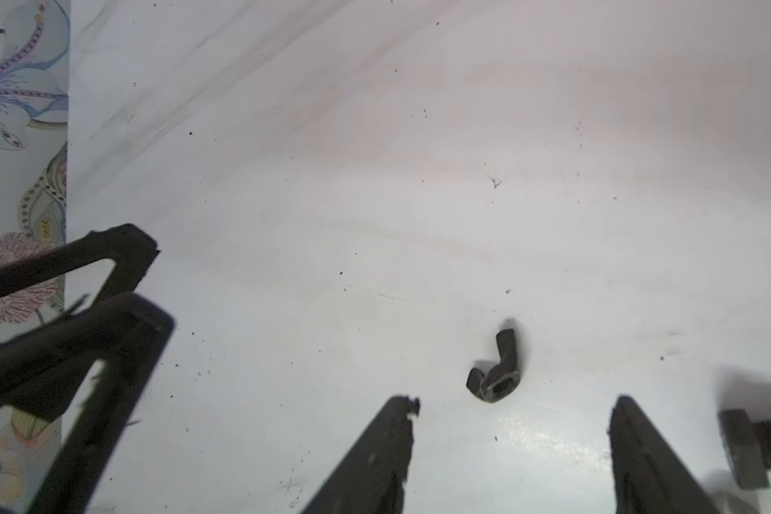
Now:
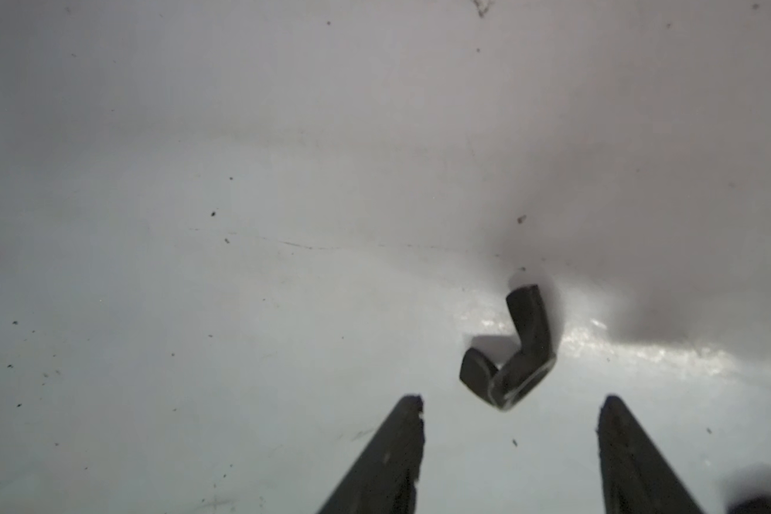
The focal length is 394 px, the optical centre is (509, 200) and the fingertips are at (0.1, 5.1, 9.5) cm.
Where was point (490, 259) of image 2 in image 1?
[489, 313]
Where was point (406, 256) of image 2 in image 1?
[445, 307]
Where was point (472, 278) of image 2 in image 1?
[479, 323]
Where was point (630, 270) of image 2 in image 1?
[561, 324]
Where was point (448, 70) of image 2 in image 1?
[477, 210]
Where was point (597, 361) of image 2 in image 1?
[543, 379]
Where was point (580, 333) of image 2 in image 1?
[535, 360]
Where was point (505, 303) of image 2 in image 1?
[495, 339]
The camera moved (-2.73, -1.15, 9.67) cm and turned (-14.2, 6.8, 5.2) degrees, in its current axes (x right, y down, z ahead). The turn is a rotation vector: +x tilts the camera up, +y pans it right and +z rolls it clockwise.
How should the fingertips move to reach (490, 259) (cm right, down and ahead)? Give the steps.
In image 1: (489, 313)
Lens distortion: small, but non-square pixels can throw off triangulation
Estimated depth ≈ 11.6 cm
Right of the camera = (x - centre x) * depth / focal length = (490 - 509) * 11.6 / 394 = -0.6 cm
Down from the camera = (y - centre y) * depth / focal length = (259 - 200) * 11.6 / 394 = 1.7 cm
Offset = (right, down, depth) - fingertips = (-0.6, 1.7, 11.6) - (0.1, 5.1, 9.5) = (-0.7, -3.4, 2.1) cm
Between the fingers? no
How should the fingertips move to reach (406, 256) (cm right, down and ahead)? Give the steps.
In image 1: (445, 307)
Lens distortion: small, but non-square pixels can throw off triangulation
Estimated depth ≈ 12.3 cm
Right of the camera = (x - centre x) * depth / focal length = (406 - 509) * 12.3 / 394 = -3.2 cm
Down from the camera = (y - centre y) * depth / focal length = (256 - 200) * 12.3 / 394 = 1.7 cm
Offset = (right, down, depth) - fingertips = (-3.2, 1.7, 12.3) - (0.1, 5.1, 9.5) = (-3.3, -3.4, 2.8) cm
Between the fingers? no
